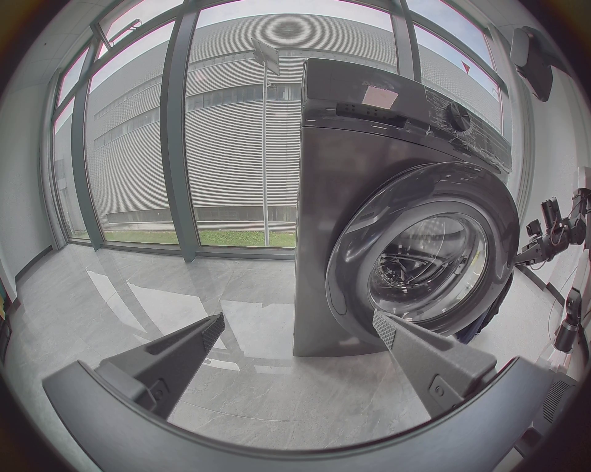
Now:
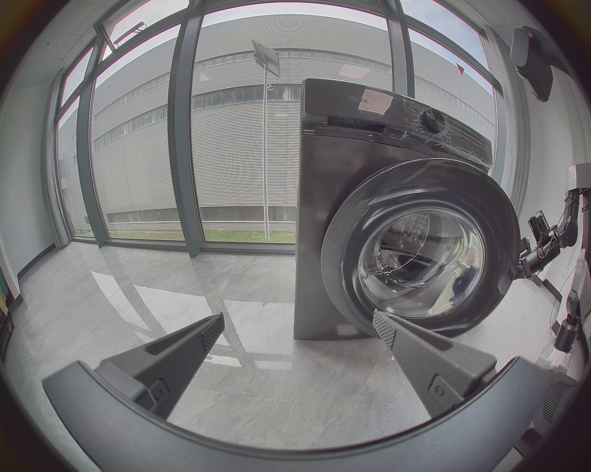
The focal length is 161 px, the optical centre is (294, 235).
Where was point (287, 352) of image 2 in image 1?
[286, 370]
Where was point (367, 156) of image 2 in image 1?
[384, 156]
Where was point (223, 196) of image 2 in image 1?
[218, 198]
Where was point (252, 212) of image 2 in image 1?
[251, 212]
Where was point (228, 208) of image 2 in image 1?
[224, 211]
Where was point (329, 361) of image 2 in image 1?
[331, 379]
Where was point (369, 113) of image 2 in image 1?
[387, 102]
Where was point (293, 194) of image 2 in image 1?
[294, 194]
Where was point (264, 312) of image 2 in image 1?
[261, 324]
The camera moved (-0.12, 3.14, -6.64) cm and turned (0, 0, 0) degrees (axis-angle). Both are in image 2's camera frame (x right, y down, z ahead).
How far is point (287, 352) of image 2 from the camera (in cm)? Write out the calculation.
In image 1: (286, 370)
Lens distortion: too large to triangulate
Depth ≈ 54.7 cm
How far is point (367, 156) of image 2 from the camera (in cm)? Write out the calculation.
In image 1: (384, 156)
Lens distortion: too large to triangulate
Depth ≈ 28.9 cm
